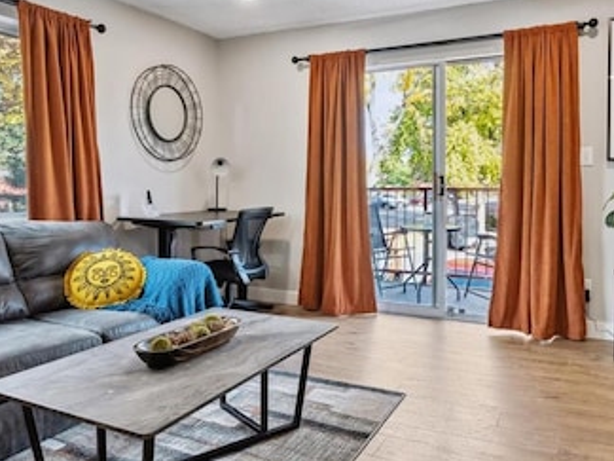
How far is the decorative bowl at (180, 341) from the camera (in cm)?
190.9
